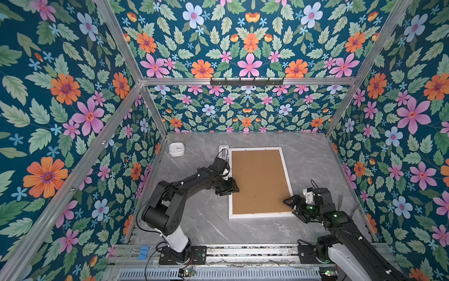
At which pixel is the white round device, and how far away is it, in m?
(175, 149), 1.089 m
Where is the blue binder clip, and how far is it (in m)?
(142, 255), 0.756 m
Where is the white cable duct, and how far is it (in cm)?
(224, 274), 71.0 cm
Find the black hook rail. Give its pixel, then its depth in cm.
(268, 83), 93.5 cm
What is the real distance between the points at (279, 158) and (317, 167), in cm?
24.0
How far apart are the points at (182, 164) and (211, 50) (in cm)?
65.4
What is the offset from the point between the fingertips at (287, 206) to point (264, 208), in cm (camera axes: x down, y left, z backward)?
1.6, 10.8, -2.2
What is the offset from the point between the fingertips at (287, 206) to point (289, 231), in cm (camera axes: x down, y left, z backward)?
11.5, -0.2, 1.8
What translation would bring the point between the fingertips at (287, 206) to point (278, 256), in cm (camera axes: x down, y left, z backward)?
19.5, 6.3, 7.8
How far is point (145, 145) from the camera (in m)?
1.04
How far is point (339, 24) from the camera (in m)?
0.75
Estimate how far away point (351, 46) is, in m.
0.82
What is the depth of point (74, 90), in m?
0.59
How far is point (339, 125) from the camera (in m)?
1.14
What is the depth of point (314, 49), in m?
0.83
